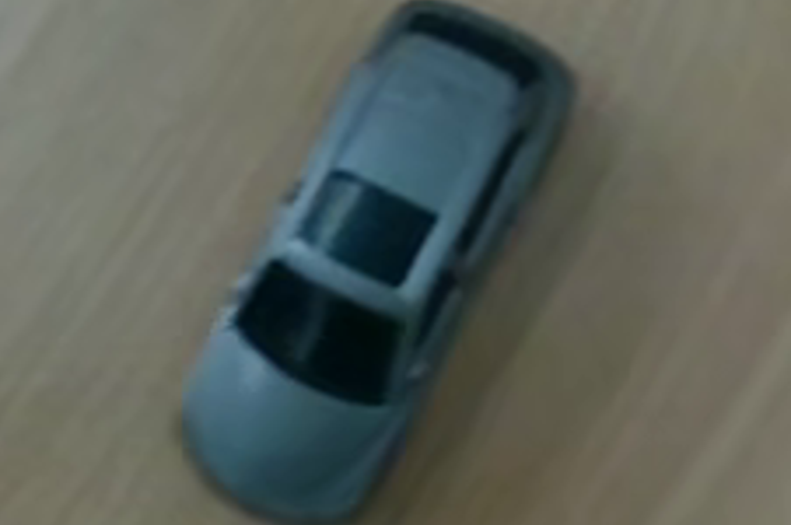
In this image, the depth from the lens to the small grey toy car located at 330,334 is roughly 15.7 cm.
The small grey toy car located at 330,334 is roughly 2.4 cm across.
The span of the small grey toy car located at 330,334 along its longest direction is 6.5 cm.
